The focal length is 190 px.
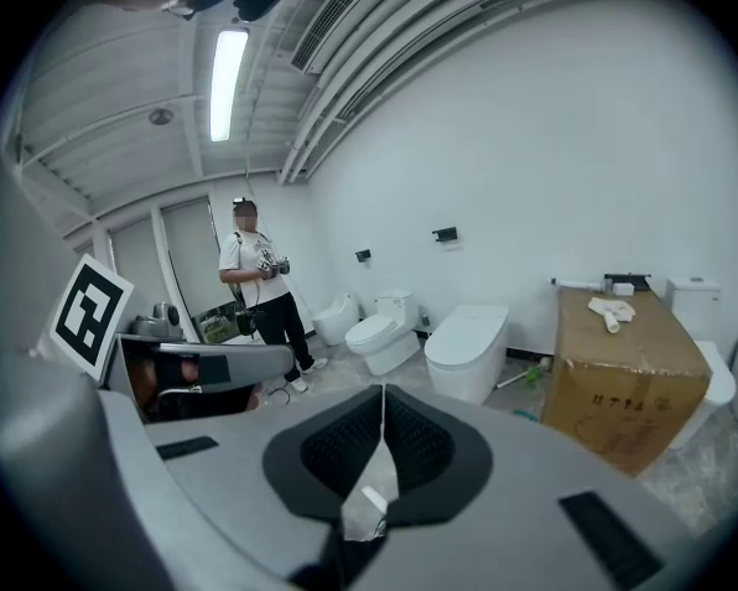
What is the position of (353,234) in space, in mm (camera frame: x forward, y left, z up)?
(2332, 204, 778)

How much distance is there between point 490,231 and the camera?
1.11m

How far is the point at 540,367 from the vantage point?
1.00 m

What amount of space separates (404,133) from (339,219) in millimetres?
1398

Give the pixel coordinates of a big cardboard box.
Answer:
(620, 372)

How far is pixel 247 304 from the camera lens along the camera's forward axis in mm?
1479

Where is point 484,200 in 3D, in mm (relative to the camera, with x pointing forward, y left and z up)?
(1064, -787, 661)

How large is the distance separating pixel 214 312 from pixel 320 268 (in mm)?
1755

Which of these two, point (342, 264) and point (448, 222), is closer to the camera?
point (448, 222)

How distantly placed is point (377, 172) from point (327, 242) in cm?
147.7

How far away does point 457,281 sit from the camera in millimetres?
1467

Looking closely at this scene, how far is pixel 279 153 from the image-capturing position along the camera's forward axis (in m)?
2.22

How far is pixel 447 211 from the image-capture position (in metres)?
1.31

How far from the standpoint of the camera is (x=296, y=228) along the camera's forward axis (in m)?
2.79

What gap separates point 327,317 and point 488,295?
1828 millimetres

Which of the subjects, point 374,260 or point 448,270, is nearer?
point 448,270

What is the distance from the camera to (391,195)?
1.66 meters

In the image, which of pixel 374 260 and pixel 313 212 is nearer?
pixel 374 260
